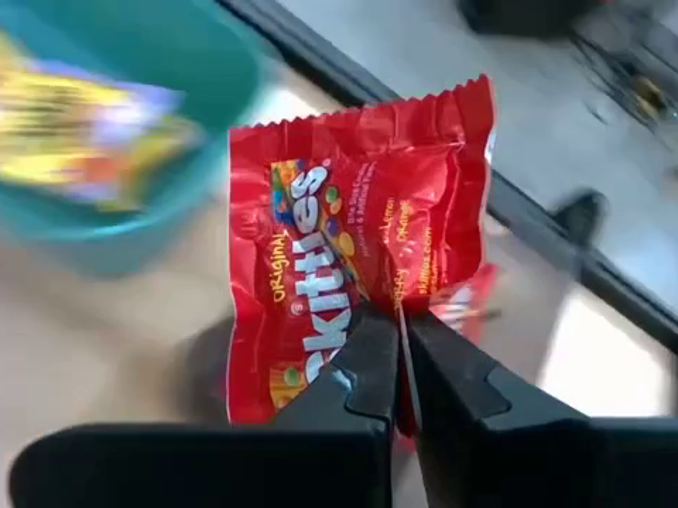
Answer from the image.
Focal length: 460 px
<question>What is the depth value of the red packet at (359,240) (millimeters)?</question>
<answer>107</answer>
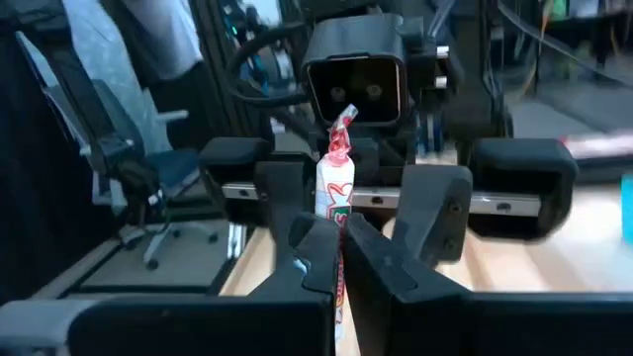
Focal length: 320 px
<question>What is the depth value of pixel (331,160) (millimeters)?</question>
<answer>112</answer>
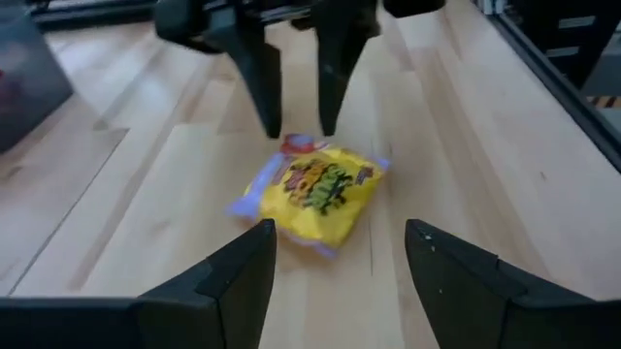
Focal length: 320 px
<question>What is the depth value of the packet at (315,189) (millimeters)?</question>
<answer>181</answer>
